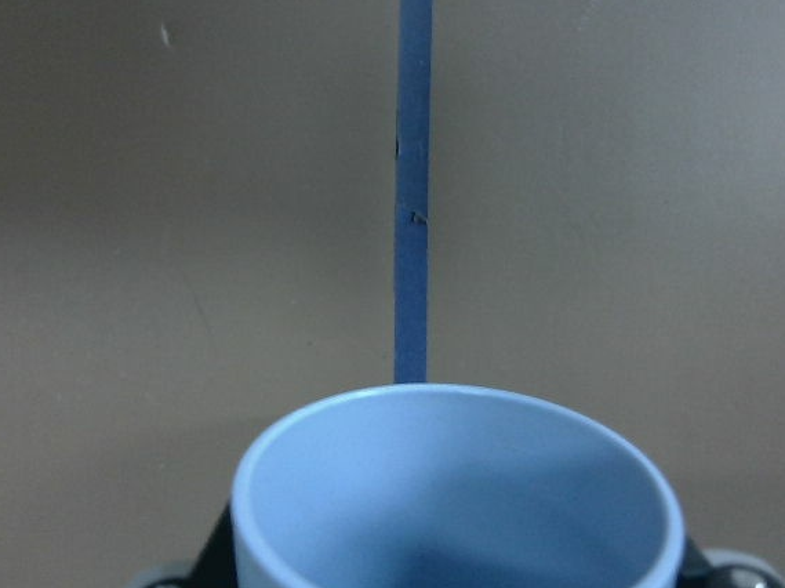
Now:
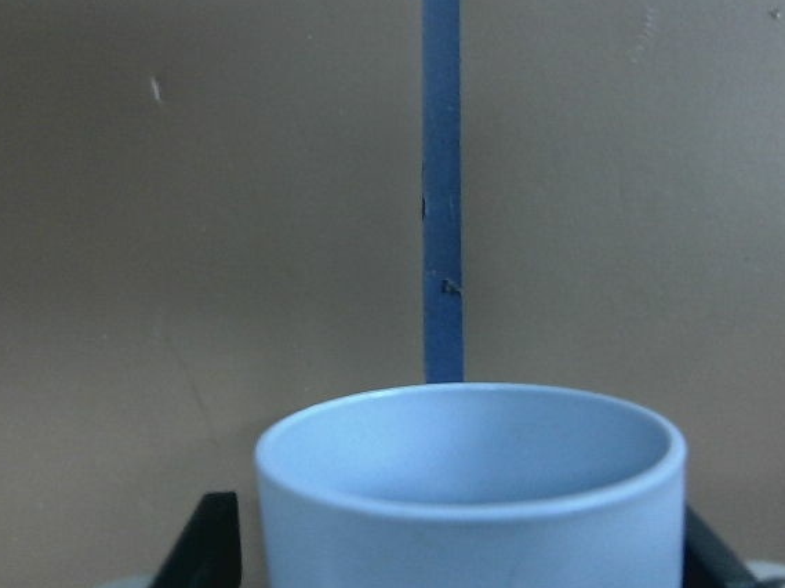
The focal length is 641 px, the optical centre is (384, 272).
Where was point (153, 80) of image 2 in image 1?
[162, 28]
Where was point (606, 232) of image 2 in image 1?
[551, 175]
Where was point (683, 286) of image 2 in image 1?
[613, 222]
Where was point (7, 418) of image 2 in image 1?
[30, 322]
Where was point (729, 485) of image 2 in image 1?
[644, 388]
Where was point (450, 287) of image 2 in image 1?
[417, 218]
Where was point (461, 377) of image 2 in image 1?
[425, 298]
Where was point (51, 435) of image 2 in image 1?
[70, 337]
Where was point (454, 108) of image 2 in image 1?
[425, 63]
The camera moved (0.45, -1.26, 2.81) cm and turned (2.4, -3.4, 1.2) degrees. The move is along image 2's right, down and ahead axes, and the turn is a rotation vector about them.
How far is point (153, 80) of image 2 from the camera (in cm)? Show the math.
In image 1: (162, 28)
Lens distortion: small
Corrected for the turn = (162, 28) rotated by (-2.4, 3.4, -1.2) degrees = (202, 67)
Disparity in x = 202 − 153 = 49 px
Pixels from centre = 202 − 384 = -182 px
Depth = (focal length × move right − pixels from centre × move ahead) ÷ disparity = (641 × 0.45 − (-182) × 2.81) ÷ 49 = (288.45 − (-511.42)) ÷ 49 = 799.87 ÷ 49 = 16.3 cm
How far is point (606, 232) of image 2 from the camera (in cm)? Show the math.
In image 1: (551, 175)
Lens distortion: small
Corrected for the turn = (551, 175) rotated by (-2.4, 3.4, -1.2) degrees = (589, 197)
Disparity in y = 197 − 232 = -35 px
Pixels from centre = 197 − 272 = -75 px
Depth = (focal length × move down − pixels from centre × move ahead) ÷ disparity = (641 × (-1.26) − (-75) × 2.81) ÷ (-35) = (-807.66 − (-210.75)) ÷ (-35) = -596.91 ÷ (-35) = 17.1 cm
